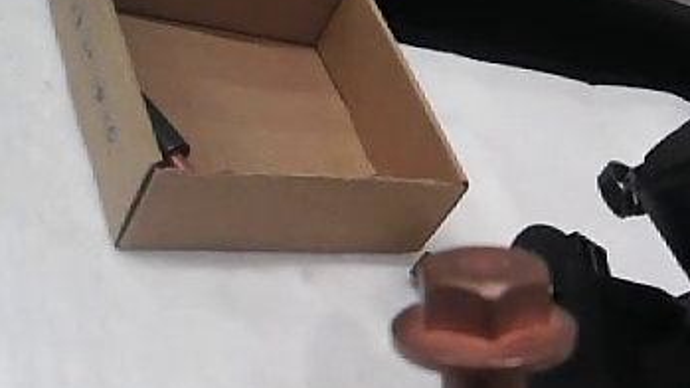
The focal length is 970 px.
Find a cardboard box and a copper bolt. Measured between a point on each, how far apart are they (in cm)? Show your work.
Cardboard box: pixel (281, 214), depth ≈ 40.9 cm
Copper bolt: pixel (483, 331), depth ≈ 10.0 cm
Gap across the image ≈ 8.3 cm
Depth gap = 40.9 − 10.0 = 30.9 cm
Straight-line distance = √(gap across the image² + depth gap²) = √(8.3² + 30.9²) = 32.0 cm
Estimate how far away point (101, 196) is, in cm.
39.6
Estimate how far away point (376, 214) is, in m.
0.44
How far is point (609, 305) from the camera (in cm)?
27.9
